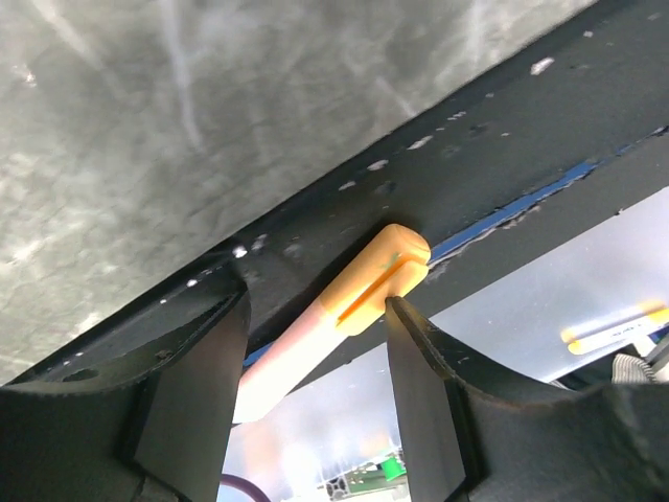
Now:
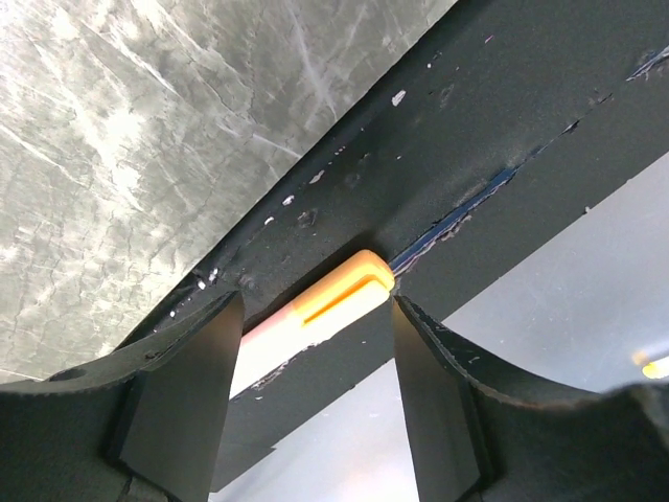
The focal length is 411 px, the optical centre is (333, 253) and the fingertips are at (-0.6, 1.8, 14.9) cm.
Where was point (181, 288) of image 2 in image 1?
[211, 253]
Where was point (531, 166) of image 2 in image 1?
[609, 164]
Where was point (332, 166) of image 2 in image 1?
[440, 133]
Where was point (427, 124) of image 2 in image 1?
[543, 103]
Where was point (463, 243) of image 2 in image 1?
[516, 232]
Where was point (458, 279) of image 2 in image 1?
[491, 266]
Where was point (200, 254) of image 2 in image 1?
[251, 217]
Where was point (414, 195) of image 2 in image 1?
[496, 177]
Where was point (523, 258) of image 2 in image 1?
[545, 252]
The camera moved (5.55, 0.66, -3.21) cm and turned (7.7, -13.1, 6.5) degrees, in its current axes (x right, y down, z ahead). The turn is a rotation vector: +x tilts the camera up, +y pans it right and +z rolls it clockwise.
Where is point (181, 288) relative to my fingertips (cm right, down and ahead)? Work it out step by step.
Match in image 1: (211, 253)
Lens distortion: small
Without the rotation = (211, 253) rotated by (-7.7, 13.1, -6.5) degrees = (311, 316)
Shift in x = 311 − 181 = 130 px
Pixels from centre = 311 − 333 = -22 px
Depth = (focal length × move right − pixels from centre × move ahead) / shift = (411 × 5.55 − (-22) × (-3.21)) / 130 = (2281.05 − 70.62) / 130 = 2210.43 / 130 = 17.0 cm
Right of the camera = (x − centre x) × depth / focal length = (181 − 333) × 17.0 / 411 = -6.3 cm
Down from the camera = (y − centre y) × depth / focal length = (288 − 253) × 17.0 / 411 = 1.4 cm
Offset = (right, down, depth) − fingertips = (-6.3, 1.4, 17.0) − (-0.6, 1.8, 14.9) = (-5.7, -0.4, 2.1) cm
Is that point where the fingertips would close? no
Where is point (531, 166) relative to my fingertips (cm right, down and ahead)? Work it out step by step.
Match in image 1: (609, 164)
Lens distortion: small
Without the rotation = (609, 164) rotated by (-7.7, 13.1, -6.5) degrees = (750, 167)
Shift in x = 750 − 531 = 219 px
Pixels from centre = 750 − 333 = 417 px
Depth = (focal length × move right − pixels from centre × move ahead) / shift = (411 × 5.55 − 417 × (-3.21)) / 219 = (2281.05 − (-1338.57)) / 219 = 3619.62 / 219 = 16.5 cm
Right of the camera = (x − centre x) × depth / focal length = (531 − 333) × 16.5 / 411 = 7.9 cm
Down from the camera = (y − centre y) × depth / focal length = (166 − 253) × 16.5 / 411 = -3.5 cm
Offset = (right, down, depth) − fingertips = (7.9, -3.5, 16.5) − (-0.6, 1.8, 14.9) = (8.5, -5.3, 1.6) cm
Is that point where the fingertips would close? no
